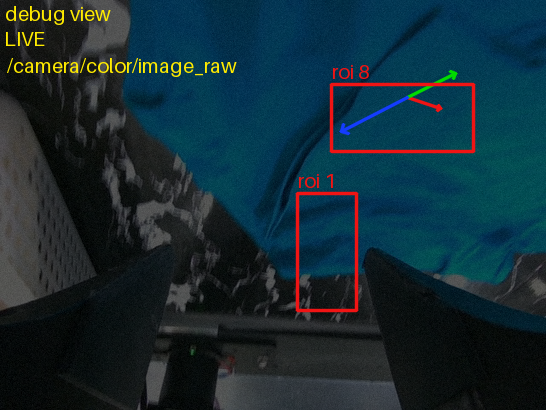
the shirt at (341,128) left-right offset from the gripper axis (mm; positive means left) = -42
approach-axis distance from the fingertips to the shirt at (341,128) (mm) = 85
